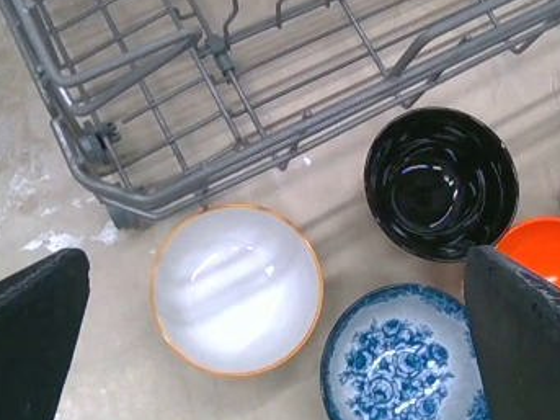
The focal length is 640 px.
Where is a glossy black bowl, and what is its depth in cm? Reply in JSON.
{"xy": [441, 185], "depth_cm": 49.3}
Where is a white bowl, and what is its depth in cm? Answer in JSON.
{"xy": [239, 280], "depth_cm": 45.7}
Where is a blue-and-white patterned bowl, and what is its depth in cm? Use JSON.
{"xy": [402, 386], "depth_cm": 45.5}
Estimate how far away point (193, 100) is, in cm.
50.0
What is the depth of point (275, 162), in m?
0.454
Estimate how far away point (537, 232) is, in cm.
46.3
